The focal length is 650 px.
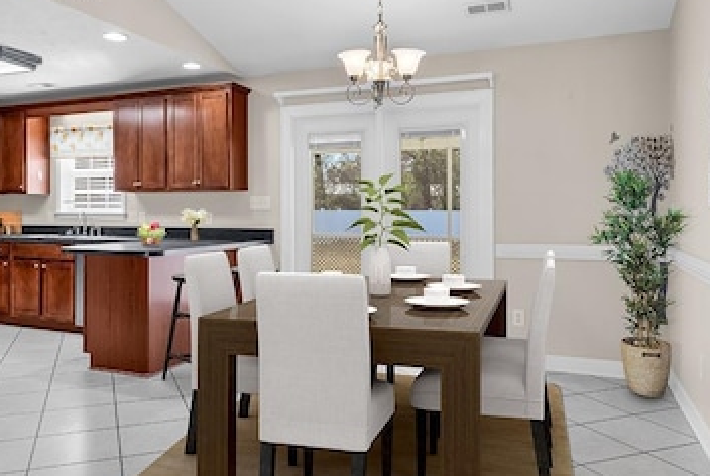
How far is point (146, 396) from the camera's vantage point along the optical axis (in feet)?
12.7

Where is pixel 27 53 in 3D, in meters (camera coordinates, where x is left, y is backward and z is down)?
(2.42, -4.53, -1.36)

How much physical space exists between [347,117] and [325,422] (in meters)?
3.32

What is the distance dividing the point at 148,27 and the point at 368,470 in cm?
312

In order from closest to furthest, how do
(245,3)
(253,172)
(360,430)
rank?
(360,430) → (245,3) → (253,172)

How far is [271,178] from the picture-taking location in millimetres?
5435

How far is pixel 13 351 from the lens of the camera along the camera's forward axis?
4931 millimetres

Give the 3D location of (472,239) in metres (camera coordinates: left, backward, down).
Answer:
(-0.85, -4.87, 0.00)

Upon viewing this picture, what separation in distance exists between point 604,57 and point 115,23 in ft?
10.6

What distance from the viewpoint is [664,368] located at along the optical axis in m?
4.02

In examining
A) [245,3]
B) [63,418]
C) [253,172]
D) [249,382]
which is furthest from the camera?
[253,172]

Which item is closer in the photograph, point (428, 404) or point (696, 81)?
point (428, 404)

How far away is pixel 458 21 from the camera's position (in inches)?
174

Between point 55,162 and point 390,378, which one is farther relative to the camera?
point 55,162

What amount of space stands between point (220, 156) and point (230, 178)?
20 centimetres

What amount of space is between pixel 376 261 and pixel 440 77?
2.23 meters

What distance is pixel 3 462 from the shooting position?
9.17ft

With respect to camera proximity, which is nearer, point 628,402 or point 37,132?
point 628,402

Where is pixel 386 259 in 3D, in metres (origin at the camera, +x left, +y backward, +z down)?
(-0.14, -3.14, 0.10)

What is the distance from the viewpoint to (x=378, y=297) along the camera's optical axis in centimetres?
311

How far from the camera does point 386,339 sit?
2.33 metres

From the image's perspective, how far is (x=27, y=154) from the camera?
20.1 ft

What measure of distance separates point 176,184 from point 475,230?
249 cm
